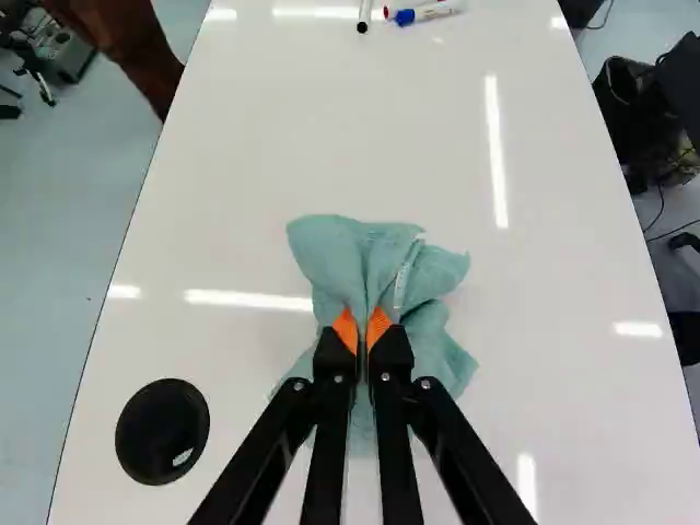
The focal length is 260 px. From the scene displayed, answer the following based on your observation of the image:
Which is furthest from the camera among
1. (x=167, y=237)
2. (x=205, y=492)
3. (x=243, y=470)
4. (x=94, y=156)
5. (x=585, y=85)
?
(x=94, y=156)

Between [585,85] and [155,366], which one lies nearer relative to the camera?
[155,366]

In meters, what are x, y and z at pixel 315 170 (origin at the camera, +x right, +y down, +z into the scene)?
(-0.056, -0.127, 0.322)

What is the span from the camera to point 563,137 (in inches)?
13.25

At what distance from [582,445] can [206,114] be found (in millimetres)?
565

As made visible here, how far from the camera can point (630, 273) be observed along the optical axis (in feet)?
0.91

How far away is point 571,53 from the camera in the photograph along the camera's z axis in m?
0.39

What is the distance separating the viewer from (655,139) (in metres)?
0.95

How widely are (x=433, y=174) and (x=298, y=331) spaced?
0.798 ft

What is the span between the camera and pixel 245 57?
0.38m

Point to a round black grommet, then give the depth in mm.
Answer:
(162, 432), 233 mm

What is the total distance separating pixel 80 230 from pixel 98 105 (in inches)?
31.88

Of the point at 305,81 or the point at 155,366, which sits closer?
the point at 155,366

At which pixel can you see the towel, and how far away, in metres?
[383, 263], 0.197 metres

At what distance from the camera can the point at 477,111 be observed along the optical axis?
35.1cm

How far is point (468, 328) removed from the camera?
263 millimetres

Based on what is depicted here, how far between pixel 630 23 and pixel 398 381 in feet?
9.25

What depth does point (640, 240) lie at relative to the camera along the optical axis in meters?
0.29

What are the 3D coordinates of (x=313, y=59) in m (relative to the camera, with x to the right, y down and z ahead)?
(-0.070, -0.316, 0.382)
